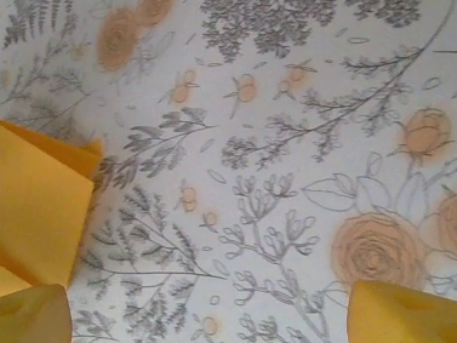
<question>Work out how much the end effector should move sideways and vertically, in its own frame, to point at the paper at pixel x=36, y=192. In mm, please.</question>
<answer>The gripper should go 112 mm left and 104 mm down.</answer>
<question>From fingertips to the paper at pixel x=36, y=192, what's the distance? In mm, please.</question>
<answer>Around 253 mm, I'd say.</answer>
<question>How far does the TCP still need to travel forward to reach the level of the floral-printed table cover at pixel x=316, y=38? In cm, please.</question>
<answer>15.6 cm forward.</answer>
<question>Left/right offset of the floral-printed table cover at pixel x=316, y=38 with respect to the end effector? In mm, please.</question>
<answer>Looks like 55 mm right.</answer>
